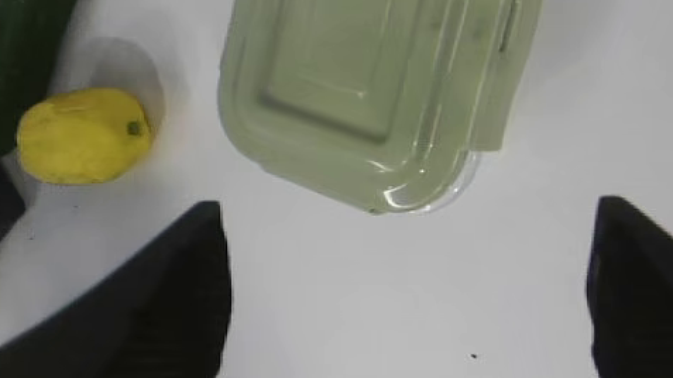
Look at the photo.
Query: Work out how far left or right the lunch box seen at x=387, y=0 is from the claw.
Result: 0.3 cm left
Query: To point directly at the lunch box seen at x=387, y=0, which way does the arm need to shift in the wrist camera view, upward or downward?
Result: Up
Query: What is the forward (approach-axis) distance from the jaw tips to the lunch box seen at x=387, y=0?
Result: Roughly 11.4 cm
